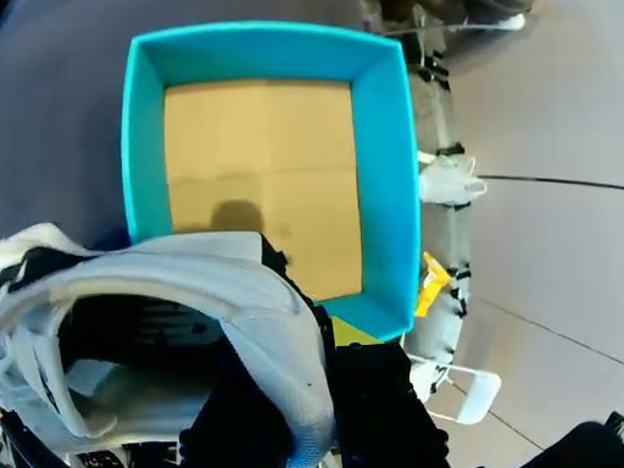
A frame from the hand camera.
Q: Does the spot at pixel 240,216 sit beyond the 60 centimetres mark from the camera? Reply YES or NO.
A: NO
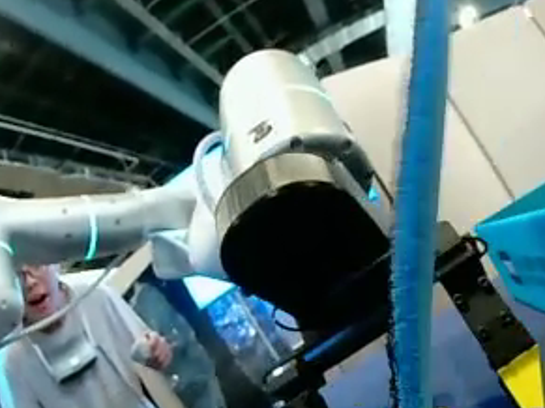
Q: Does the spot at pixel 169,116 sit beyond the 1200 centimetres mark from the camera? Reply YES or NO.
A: NO
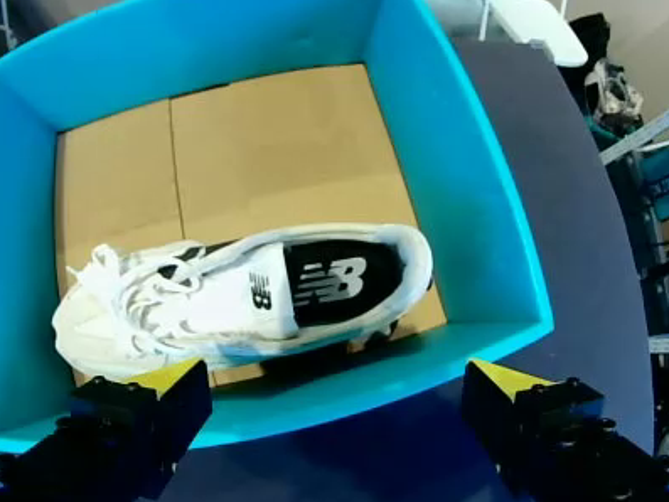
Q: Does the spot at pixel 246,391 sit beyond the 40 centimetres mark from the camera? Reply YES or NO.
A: NO
